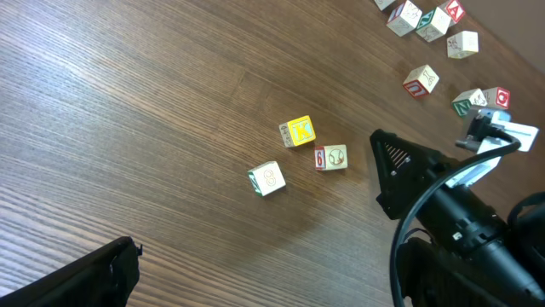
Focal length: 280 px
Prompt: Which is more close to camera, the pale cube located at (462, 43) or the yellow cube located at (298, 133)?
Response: yellow cube

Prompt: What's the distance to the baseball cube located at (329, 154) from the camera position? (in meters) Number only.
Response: 0.333

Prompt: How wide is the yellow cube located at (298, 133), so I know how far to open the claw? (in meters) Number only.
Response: 0.037

